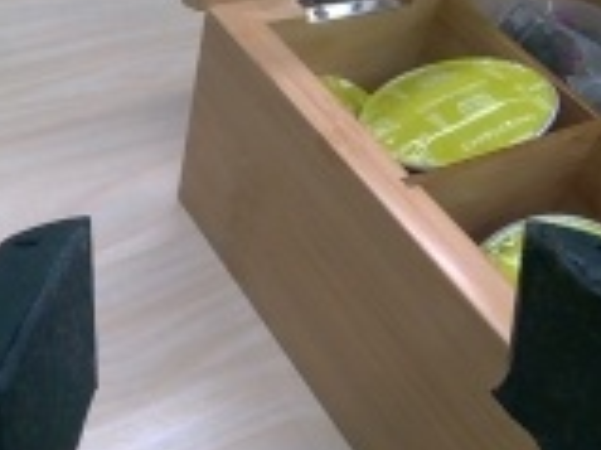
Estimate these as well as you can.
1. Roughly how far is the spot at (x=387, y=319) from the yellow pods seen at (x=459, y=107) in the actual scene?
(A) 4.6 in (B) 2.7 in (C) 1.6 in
(B) 2.7 in
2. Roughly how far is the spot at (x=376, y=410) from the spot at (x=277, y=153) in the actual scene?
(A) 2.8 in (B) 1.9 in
(A) 2.8 in
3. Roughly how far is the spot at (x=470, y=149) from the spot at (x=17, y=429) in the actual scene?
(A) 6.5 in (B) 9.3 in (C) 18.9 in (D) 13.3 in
(A) 6.5 in
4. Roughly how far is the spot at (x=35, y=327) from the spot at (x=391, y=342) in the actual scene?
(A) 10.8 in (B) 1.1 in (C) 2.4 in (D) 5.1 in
(D) 5.1 in
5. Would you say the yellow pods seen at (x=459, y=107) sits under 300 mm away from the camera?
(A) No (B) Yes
(B) Yes
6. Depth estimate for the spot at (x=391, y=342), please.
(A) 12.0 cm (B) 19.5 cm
(B) 19.5 cm
